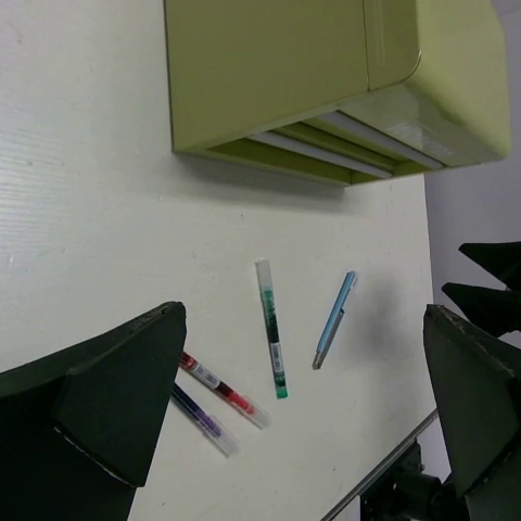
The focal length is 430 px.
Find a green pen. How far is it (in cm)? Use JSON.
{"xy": [262, 266], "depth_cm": 42.2}
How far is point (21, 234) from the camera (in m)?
0.248
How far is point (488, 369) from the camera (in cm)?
9.1
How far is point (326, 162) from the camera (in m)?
0.496
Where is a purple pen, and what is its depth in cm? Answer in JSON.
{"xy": [213, 429], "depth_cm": 35.5}
